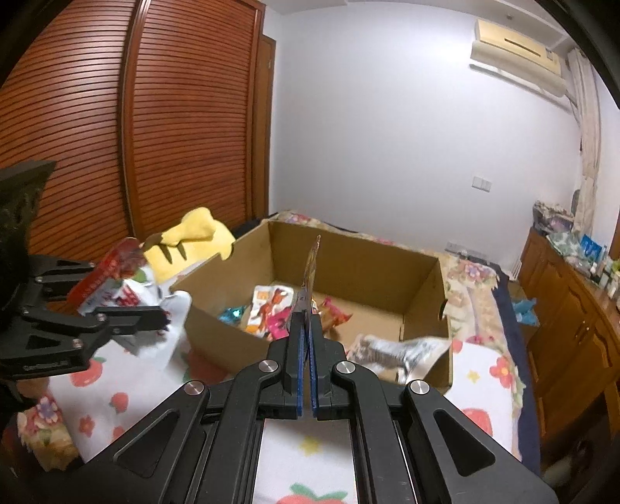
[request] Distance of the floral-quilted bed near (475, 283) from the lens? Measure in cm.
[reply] ~98.8 cm
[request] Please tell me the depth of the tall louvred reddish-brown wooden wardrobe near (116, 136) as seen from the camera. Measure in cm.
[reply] ~56.3 cm
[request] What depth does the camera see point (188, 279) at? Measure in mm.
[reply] ~270 mm
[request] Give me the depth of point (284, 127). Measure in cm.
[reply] ~204.6 cm
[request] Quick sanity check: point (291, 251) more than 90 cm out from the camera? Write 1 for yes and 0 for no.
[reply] 0
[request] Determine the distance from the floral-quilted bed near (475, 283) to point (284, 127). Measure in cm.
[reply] ~203.8 cm
